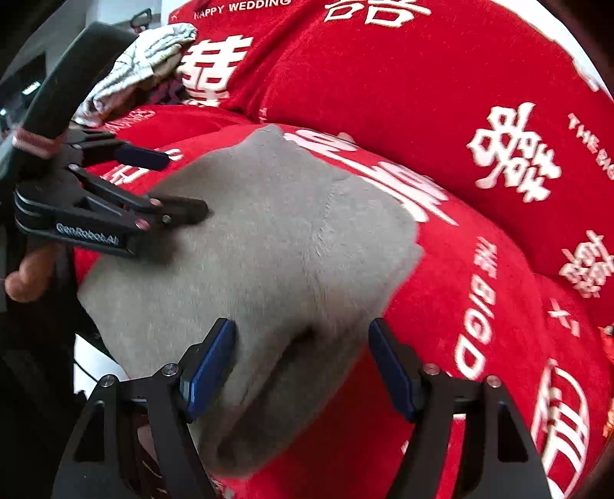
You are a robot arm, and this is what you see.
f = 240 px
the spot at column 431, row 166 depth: 380 millimeters
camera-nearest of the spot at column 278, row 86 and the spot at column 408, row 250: the spot at column 408, row 250
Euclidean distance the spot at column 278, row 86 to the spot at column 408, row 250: 540 millimeters
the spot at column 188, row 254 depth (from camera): 137 millimeters
